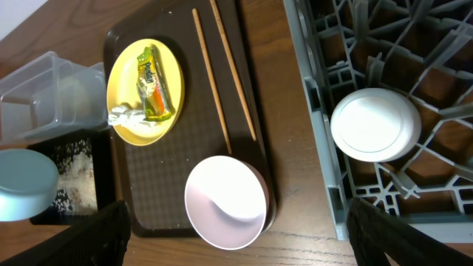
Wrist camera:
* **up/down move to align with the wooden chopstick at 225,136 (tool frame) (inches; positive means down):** 3.2
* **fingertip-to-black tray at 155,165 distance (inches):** 14.0
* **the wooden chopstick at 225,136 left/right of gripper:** left
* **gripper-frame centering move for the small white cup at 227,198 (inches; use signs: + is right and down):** [-0.5, 6.4]
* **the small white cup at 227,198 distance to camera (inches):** 13.7
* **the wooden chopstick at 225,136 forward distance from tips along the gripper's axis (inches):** 9.6
